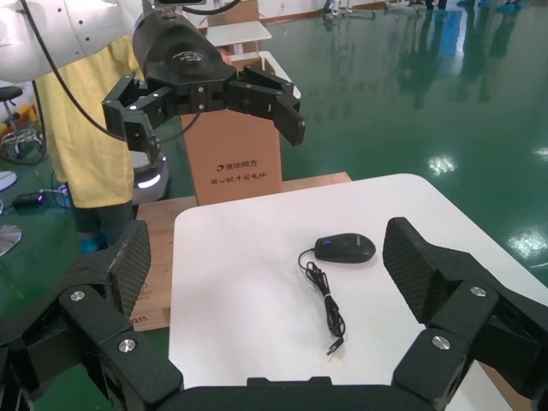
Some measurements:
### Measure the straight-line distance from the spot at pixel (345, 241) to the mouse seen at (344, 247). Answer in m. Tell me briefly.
About 0.012 m.

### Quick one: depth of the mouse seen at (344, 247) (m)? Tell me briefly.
That's 0.643 m.

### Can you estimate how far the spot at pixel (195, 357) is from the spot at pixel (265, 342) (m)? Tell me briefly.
0.098 m or so.

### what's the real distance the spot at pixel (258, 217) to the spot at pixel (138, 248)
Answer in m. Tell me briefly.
roughly 0.642 m

